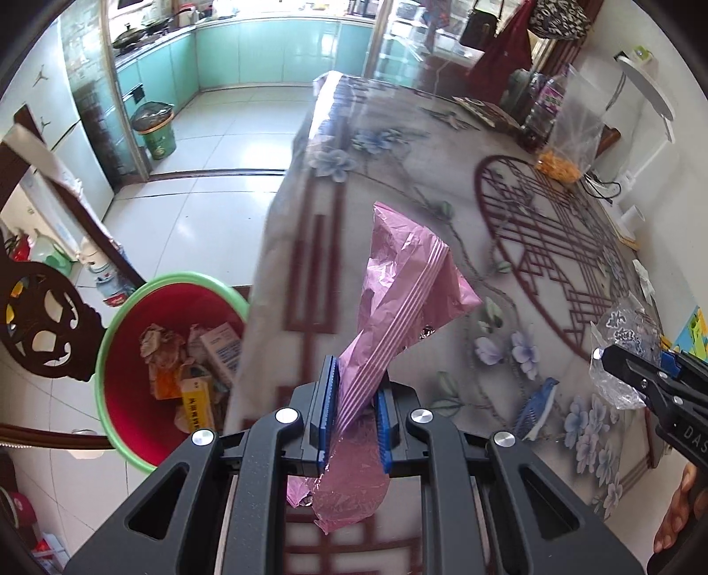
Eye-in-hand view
From the lens, the pink wrapper at x=398, y=301 is about 10 centimeters away.
The straight-line distance between the spot at pixel x=417, y=345 and the pink wrapper at x=398, y=301 is 13 centimeters.
In the real scene, the spot at pixel x=272, y=501 and the spot at pixel x=181, y=367 are separated by 38 centimeters, point to point.
In this photo, of the spot at pixel x=272, y=501 and the spot at pixel x=259, y=91, the more distant one is the spot at pixel x=259, y=91.
The image puts the spot at pixel x=417, y=345 at a depth of 22 centimeters.
